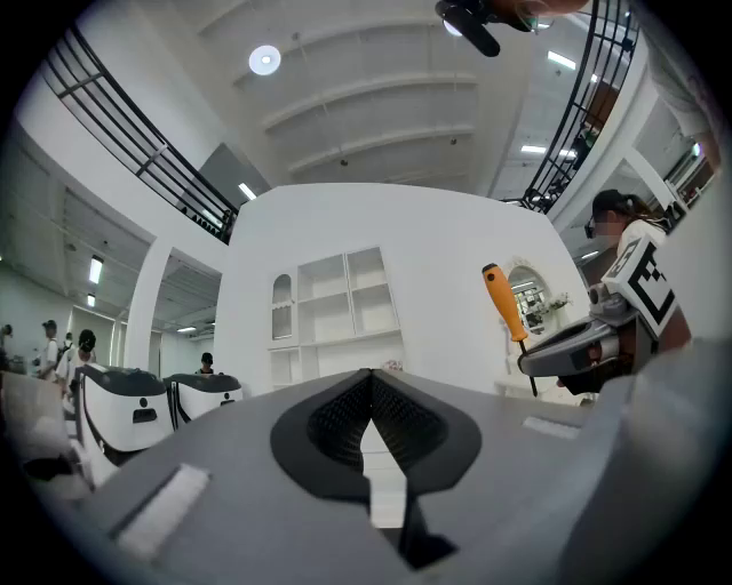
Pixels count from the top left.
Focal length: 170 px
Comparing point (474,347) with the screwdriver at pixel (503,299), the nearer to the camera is the screwdriver at pixel (503,299).
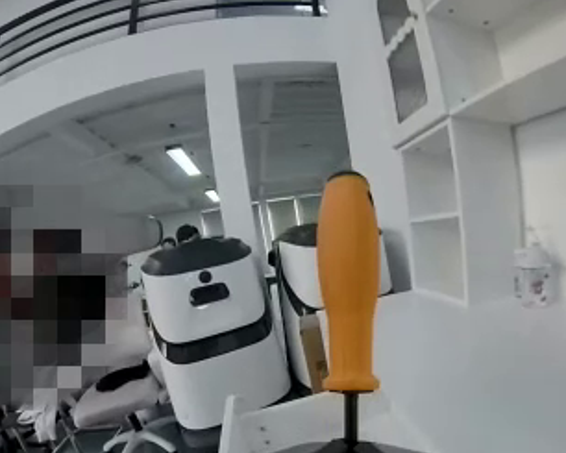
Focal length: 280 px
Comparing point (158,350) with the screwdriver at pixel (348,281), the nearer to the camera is the screwdriver at pixel (348,281).
